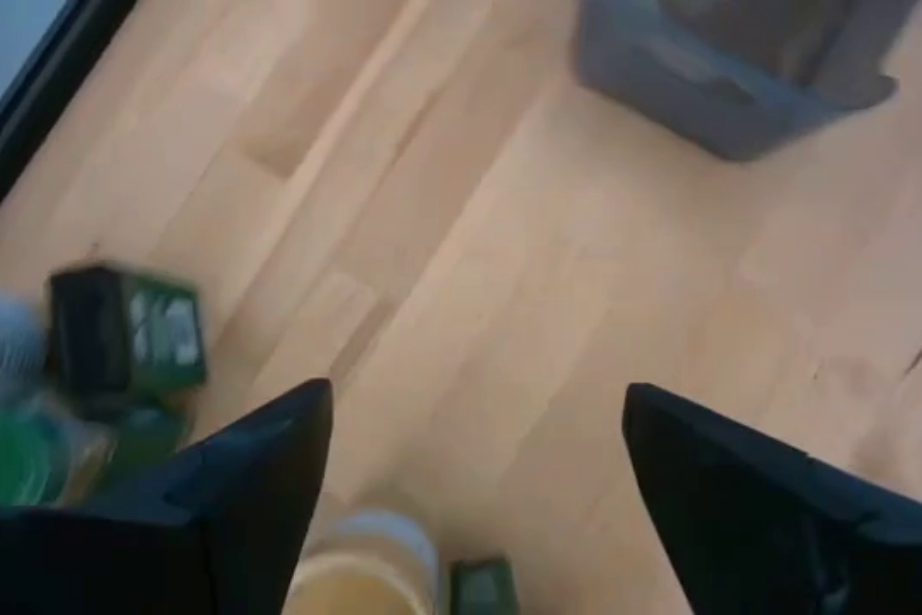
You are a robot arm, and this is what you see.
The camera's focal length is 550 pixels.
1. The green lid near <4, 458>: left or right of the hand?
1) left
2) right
1
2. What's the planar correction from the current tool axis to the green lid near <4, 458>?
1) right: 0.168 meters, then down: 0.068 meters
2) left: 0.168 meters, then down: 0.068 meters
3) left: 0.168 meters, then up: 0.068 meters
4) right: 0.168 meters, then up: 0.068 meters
2
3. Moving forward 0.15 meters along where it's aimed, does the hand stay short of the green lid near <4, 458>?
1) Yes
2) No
2
